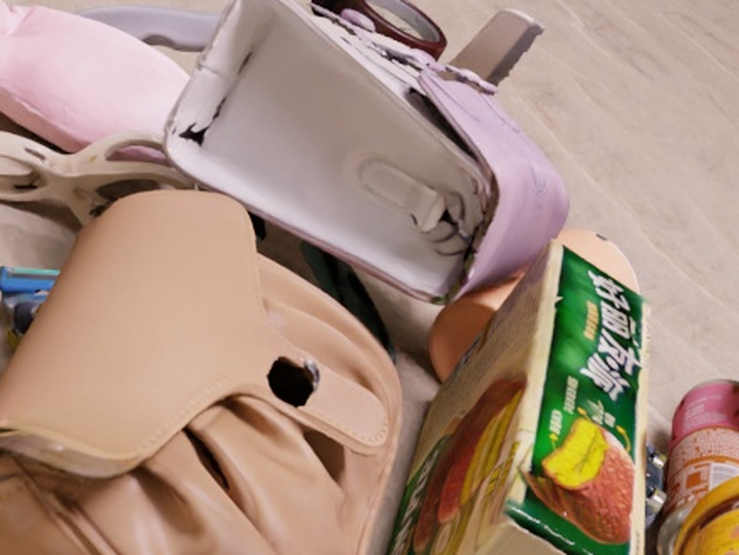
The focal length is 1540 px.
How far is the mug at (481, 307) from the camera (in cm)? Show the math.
Opposite edges: (427, 354), (630, 262)
Physical span ≈ 12.1 cm
Span in pixels = √((630 - 427)² + (354 - 262)²) = 223 px
Depth = focal length × physical span / span in pixels = 1540 × 12.1 / 223 = 83.6 cm
